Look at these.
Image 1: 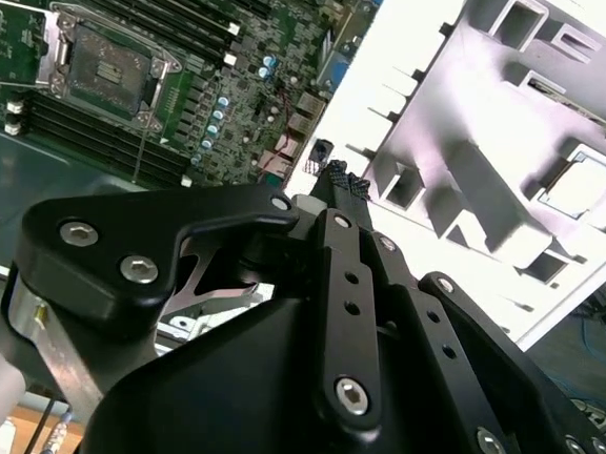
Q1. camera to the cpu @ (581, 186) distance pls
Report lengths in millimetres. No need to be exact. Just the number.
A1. 366

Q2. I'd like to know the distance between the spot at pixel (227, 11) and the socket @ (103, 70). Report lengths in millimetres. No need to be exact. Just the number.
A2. 112

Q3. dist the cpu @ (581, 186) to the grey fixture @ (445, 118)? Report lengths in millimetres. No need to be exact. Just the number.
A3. 139

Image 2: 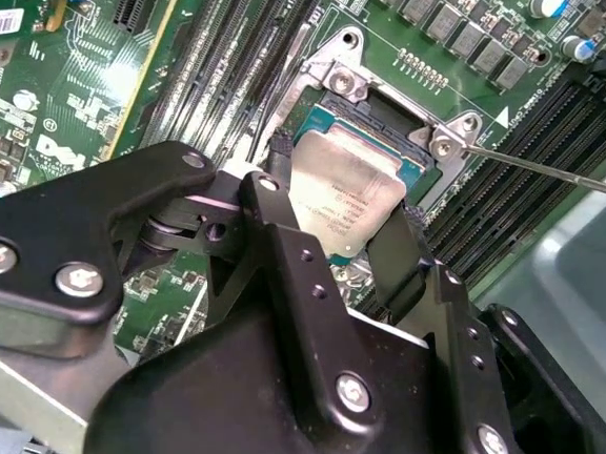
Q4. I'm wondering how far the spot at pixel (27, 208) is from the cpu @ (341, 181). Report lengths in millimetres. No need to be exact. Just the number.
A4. 98

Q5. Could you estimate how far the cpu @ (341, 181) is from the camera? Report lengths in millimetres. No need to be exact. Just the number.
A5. 145

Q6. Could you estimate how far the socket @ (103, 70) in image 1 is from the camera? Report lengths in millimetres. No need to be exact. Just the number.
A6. 330

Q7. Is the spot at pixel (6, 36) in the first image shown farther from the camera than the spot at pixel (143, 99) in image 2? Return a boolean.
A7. True

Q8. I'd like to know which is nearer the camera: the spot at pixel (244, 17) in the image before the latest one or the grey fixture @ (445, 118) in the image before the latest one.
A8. spot at pixel (244, 17) in the image before the latest one

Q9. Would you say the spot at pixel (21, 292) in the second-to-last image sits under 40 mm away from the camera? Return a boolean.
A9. False

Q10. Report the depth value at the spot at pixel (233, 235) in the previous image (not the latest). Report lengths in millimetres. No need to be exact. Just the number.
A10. 101

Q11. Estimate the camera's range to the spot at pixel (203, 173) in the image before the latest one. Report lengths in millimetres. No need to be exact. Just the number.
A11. 376

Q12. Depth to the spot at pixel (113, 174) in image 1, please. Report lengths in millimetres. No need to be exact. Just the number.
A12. 382

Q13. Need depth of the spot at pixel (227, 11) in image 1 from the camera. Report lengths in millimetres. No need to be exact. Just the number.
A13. 304

